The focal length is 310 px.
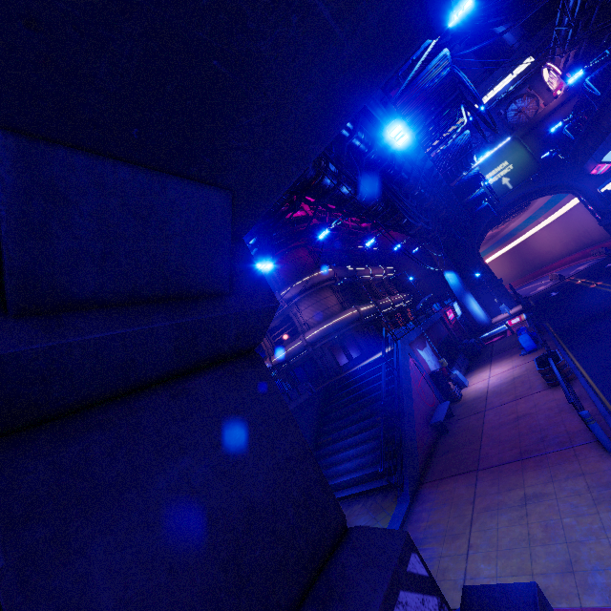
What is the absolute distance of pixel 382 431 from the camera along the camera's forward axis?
11.9 m

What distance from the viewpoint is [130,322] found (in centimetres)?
214

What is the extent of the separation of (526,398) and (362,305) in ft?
59.3

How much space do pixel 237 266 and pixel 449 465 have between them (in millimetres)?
12115

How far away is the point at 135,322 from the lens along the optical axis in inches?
85.1

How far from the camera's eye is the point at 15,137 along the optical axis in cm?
157

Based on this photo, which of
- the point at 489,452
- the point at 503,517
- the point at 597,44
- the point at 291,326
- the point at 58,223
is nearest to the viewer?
the point at 58,223

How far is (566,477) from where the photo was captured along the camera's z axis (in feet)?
25.6

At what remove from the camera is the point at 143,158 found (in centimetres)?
207

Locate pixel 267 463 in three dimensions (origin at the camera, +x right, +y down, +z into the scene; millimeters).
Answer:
(-319, 1337, 2586)

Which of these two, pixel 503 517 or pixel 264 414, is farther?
pixel 503 517

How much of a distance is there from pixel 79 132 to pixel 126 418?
1.75m

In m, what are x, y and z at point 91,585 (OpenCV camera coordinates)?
(-1.07, 1.40, 1.52)

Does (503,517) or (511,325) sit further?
(511,325)

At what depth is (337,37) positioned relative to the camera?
2.02m

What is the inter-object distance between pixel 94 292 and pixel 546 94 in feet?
181

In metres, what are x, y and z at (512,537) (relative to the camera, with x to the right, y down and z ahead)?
(4.74, 5.33, 7.01)

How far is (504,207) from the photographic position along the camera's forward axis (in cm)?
4169

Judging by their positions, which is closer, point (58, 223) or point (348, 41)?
point (58, 223)

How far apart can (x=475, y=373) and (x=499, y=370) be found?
2314 mm

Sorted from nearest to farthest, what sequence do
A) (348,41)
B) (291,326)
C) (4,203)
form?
1. (4,203)
2. (348,41)
3. (291,326)

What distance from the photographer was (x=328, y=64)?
85.1 inches

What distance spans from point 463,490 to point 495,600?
7991mm
